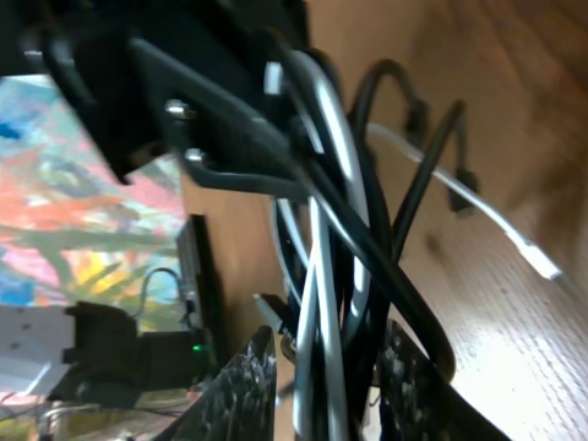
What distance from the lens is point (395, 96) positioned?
0.303 metres

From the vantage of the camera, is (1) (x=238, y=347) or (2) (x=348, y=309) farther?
(1) (x=238, y=347)

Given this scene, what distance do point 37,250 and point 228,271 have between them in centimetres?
83.1

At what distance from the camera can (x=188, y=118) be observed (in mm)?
129

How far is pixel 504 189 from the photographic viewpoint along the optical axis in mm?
220

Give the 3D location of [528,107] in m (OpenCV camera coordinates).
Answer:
(0.132, -0.064, 0.215)

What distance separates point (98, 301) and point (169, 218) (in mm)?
442

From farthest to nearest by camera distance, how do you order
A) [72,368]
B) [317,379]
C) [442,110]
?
1. [72,368]
2. [442,110]
3. [317,379]

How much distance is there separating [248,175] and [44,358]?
1.032ft

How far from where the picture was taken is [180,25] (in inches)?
4.97

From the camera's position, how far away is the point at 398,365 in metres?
0.071

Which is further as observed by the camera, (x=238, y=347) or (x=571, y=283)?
(x=238, y=347)

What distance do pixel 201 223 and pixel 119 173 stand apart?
1.384 ft

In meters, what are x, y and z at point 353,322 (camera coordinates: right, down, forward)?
(0.014, 0.023, 0.091)

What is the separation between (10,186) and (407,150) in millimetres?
947

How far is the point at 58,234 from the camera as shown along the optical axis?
1.055 meters

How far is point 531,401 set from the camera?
0.191 metres

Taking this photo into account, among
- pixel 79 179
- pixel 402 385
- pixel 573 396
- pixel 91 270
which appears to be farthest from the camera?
pixel 91 270

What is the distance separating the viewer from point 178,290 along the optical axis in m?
0.541

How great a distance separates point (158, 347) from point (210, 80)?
1.222 feet

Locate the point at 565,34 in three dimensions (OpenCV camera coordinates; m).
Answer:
(0.146, -0.100, 0.203)

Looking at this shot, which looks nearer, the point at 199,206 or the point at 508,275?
the point at 508,275

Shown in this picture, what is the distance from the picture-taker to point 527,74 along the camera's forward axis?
218mm
